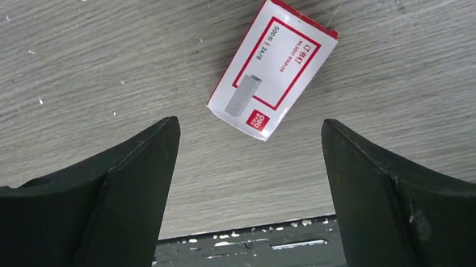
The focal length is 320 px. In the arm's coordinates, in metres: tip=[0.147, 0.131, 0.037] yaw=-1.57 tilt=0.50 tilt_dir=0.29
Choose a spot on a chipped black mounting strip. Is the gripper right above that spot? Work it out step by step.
Chipped black mounting strip: at (304, 249)
Where the gripper would land: (255, 108)
Error right in the image ~ 0.032 m
Error up in the image ~ -0.117 m
Image right, in the arm's axes = (cos(yaw), sin(yaw)) = (cos(-1.57), sin(-1.57)) = (0.001, -1.000)
Image up, in the arm's axes = (-sin(yaw), cos(yaw)) = (1.000, 0.001)
Move = error right * image right + error up * image up = 0.032 * (0.001, -1.000) + (-0.117) * (1.000, 0.001) = (-0.117, -0.032) m
New position = tip + move = (0.147, 0.131) + (-0.117, -0.032) = (0.030, 0.099) m
Length of the move = sqrt((-0.117)**2 + (-0.032)**2) = 0.121 m
Lined up (within 0.02 m)? 0.121 >= 0.02, so no
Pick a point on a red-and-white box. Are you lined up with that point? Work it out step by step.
Red-and-white box: at (284, 48)
Where the gripper would land: (255, 108)
Error right in the image ~ 0.014 m
Error up in the image ~ 0.032 m
Image right, in the arm's axes = (cos(yaw), sin(yaw)) = (cos(-1.57), sin(-1.57)) = (0.001, -1.000)
Image up, in the arm's axes = (-sin(yaw), cos(yaw)) = (1.000, 0.001)
Move = error right * image right + error up * image up = 0.014 * (0.001, -1.000) + 0.032 * (1.000, 0.001) = (0.032, -0.014) m
New position = tip + move = (0.147, 0.131) + (0.032, -0.014) = (0.179, 0.117) m
Length of the move = sqrt(0.032**2 + (-0.014)**2) = 0.035 m
Lined up (within 0.02 m)? 0.035 >= 0.02, so no
